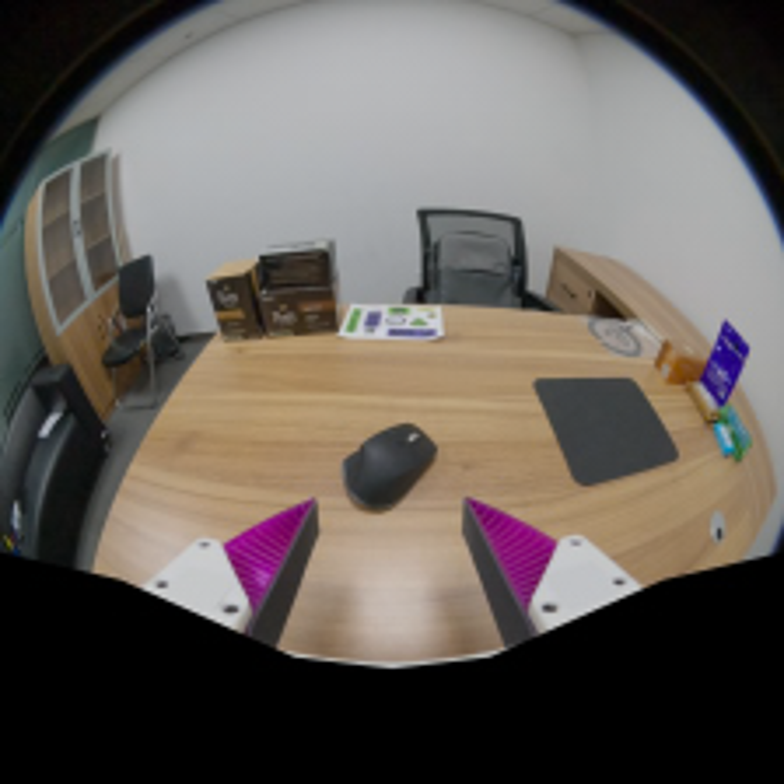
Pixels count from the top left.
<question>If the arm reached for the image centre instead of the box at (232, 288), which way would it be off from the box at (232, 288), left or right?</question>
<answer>right</answer>
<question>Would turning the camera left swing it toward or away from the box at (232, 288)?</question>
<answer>toward</answer>
